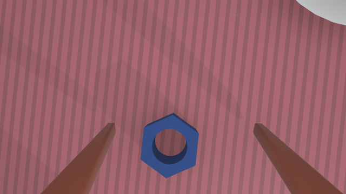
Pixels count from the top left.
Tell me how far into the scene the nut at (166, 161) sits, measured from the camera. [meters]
Around 0.150 meters.
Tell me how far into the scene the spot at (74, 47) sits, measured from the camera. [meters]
Around 0.166 meters.
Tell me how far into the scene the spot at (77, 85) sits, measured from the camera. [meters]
Around 0.166 meters.
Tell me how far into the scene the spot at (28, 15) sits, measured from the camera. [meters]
Around 0.167 meters.
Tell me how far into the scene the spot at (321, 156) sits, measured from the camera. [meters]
Around 0.163 meters.
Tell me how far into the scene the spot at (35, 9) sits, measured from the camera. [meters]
Around 0.167 meters.
